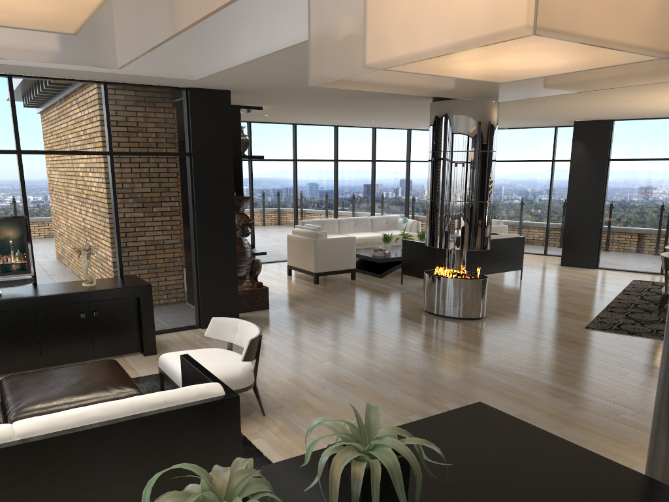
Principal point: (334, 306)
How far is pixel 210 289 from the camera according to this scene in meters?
6.88

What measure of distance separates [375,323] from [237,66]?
11.3 ft

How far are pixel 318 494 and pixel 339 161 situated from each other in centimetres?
1131

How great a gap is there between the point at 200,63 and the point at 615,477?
211 inches

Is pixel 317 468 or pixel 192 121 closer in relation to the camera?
pixel 317 468

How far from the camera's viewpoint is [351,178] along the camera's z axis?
12475 millimetres

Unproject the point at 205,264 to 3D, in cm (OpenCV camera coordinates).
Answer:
(-152, -49, 679)

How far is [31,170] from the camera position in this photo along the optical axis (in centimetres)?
573

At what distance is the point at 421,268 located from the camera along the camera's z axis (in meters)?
9.13

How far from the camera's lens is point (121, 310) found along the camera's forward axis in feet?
19.0

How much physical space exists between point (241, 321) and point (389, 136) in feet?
30.1

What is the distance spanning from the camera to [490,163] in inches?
272

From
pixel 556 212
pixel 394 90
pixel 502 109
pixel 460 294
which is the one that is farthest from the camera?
pixel 556 212

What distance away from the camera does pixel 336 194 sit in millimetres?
12294

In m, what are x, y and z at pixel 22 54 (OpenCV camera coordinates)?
(-0.47, -0.38, 0.87)

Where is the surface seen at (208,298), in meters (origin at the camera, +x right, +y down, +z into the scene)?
(-1.51, -0.09, 6.89)

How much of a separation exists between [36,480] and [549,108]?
27.2ft

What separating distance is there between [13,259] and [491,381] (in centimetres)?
455

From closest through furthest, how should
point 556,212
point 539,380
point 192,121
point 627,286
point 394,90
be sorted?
point 394,90, point 539,380, point 192,121, point 627,286, point 556,212

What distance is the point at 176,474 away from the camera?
2858 mm

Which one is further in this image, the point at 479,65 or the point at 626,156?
the point at 626,156

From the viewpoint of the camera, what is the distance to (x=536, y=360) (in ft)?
19.1

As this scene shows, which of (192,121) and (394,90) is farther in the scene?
(192,121)
